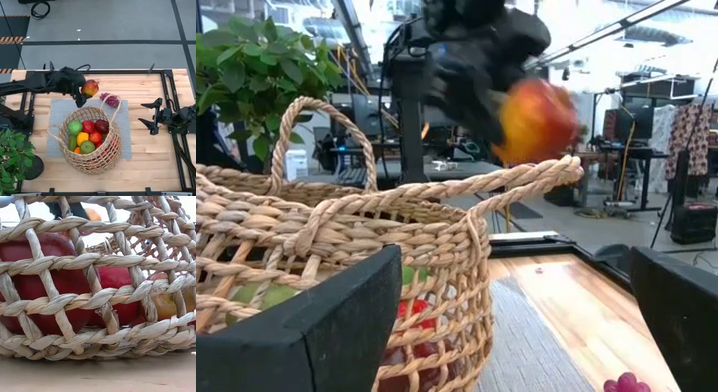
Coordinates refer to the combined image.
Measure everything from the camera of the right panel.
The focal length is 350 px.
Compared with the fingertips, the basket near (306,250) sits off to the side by 11.0cm to the left.
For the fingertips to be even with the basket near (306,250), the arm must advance 7.1cm.
